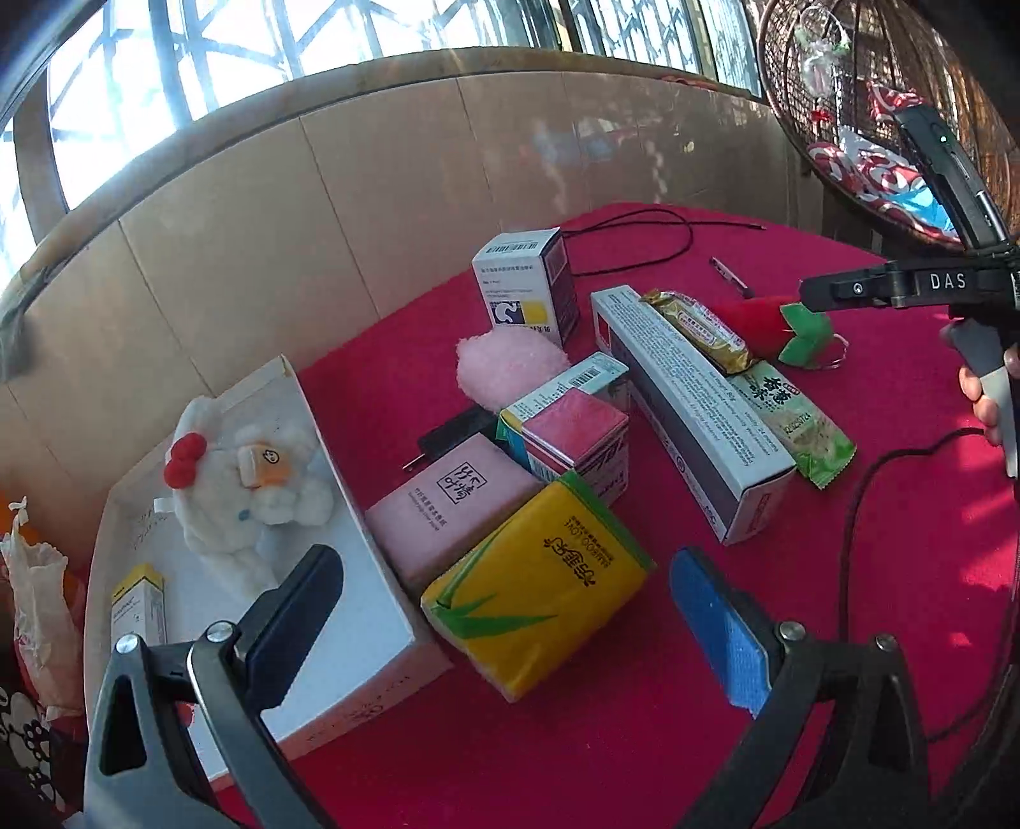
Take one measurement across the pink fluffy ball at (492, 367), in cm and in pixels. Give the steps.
True size ≈ 5.9 cm
Edge pixels: (460, 388), (544, 335)
Size in pixels = √((544 - 460)² + (388 - 335)²) = 99 px
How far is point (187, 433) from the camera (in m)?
0.164
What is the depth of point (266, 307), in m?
0.316
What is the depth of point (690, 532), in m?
0.159
